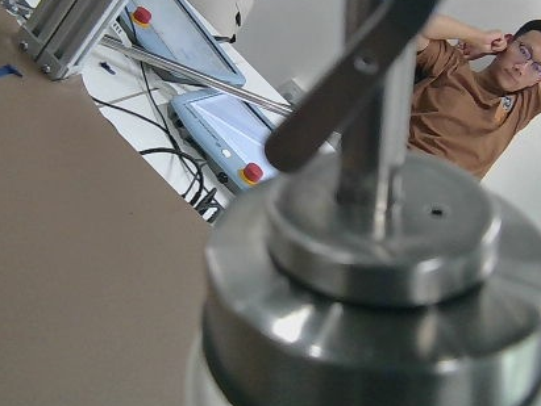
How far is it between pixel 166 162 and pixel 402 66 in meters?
0.710

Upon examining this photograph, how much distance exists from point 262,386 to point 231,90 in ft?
2.901

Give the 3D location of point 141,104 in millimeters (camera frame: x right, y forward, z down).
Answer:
(-192, 904, -147)

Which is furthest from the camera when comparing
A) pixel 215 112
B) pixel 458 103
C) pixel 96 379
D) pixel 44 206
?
pixel 458 103

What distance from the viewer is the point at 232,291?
161 mm

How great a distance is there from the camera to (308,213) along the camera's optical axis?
16.4 cm

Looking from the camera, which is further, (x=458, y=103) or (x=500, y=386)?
(x=458, y=103)

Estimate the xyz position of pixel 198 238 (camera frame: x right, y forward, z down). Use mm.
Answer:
(-72, 614, 35)

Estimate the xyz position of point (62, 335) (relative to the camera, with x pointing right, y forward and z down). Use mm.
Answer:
(-147, 444, 93)

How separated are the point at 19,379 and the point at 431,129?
174.8 centimetres

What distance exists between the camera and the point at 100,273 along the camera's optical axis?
50.4 centimetres

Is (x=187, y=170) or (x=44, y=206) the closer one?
(x=44, y=206)

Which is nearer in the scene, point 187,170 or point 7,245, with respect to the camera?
point 7,245

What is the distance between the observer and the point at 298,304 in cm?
15.4

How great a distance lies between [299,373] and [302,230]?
3.5 centimetres

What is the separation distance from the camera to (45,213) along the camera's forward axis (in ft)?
1.657

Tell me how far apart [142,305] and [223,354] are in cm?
36.4

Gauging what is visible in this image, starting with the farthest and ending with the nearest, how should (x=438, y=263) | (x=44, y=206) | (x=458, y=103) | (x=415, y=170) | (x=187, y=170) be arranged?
1. (x=458, y=103)
2. (x=187, y=170)
3. (x=44, y=206)
4. (x=415, y=170)
5. (x=438, y=263)

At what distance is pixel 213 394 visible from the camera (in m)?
0.172

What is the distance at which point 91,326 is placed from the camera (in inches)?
18.34

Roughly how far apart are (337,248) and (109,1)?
0.490 metres

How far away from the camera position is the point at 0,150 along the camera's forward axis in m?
0.517

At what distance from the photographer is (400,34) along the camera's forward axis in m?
0.140
